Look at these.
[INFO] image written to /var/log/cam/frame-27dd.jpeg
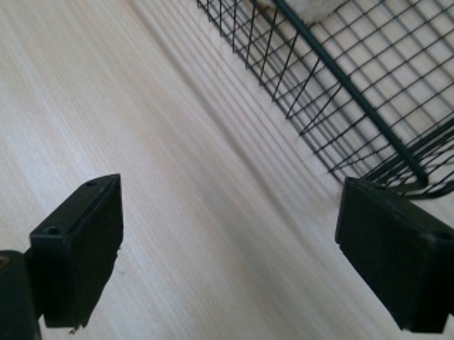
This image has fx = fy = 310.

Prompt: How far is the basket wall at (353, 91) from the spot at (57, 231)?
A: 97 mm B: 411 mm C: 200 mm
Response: A

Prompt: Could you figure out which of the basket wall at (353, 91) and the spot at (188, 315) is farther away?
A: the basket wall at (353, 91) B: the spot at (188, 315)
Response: B

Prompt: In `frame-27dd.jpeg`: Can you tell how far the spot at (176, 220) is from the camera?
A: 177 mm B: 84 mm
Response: A

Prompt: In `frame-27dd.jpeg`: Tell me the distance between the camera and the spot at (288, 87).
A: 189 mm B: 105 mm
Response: A

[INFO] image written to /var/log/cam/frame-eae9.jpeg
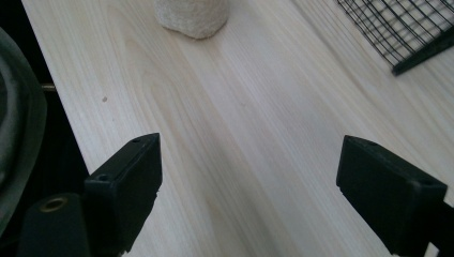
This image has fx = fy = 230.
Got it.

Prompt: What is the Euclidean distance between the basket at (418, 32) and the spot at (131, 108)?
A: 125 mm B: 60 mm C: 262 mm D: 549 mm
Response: C

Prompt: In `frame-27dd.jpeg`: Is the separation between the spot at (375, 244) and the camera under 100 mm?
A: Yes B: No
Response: A

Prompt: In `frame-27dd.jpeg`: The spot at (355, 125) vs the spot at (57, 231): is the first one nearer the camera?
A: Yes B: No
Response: B

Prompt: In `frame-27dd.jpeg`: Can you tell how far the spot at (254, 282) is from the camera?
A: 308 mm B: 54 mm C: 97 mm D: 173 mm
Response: D

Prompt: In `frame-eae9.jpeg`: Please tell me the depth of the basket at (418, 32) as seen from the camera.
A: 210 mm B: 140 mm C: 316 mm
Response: A

